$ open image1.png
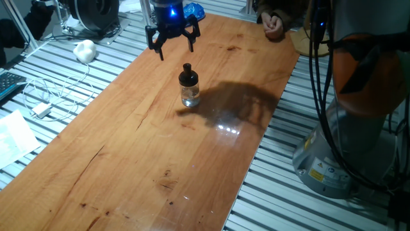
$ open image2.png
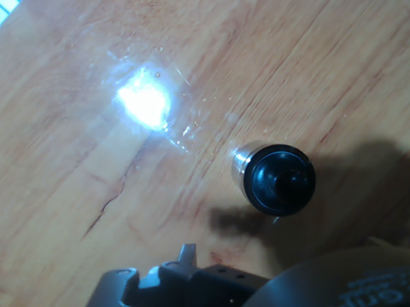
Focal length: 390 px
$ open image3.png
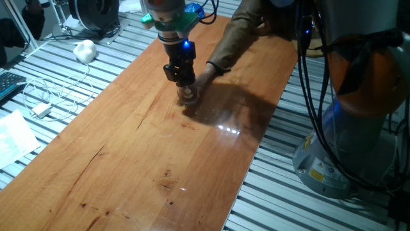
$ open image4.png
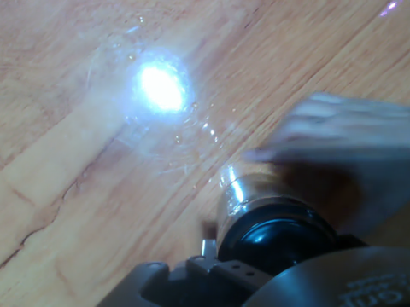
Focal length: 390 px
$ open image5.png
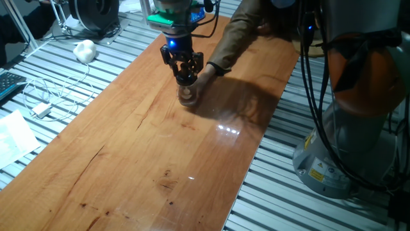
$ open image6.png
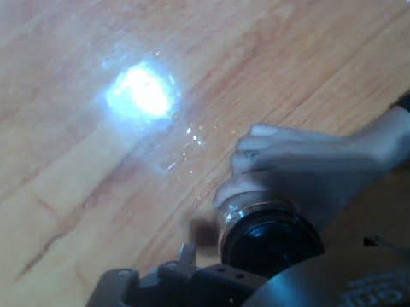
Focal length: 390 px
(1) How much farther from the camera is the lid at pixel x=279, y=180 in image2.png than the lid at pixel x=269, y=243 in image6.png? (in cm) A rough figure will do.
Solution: 7 centimeters
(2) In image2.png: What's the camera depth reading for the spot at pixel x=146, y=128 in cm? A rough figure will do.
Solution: ~44 centimeters
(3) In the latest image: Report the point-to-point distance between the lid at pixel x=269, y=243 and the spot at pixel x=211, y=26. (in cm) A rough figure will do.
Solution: ~20 centimeters
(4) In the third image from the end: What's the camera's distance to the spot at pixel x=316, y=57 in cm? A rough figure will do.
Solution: ~29 centimeters
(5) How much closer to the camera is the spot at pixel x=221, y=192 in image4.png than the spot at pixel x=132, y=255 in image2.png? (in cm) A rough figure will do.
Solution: 15 centimeters
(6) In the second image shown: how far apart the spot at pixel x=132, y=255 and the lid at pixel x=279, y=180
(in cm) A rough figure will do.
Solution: ~23 centimeters
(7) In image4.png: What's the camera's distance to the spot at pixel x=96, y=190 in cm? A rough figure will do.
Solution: ~30 centimeters
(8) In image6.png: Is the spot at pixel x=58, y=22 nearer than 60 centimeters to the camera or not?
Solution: Yes
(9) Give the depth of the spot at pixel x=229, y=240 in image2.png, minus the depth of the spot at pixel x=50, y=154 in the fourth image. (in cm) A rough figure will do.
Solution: 16 centimeters
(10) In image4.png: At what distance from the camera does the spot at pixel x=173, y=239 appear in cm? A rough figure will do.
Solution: ~30 centimeters
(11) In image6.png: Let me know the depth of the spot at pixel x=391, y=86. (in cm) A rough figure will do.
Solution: ~35 centimeters
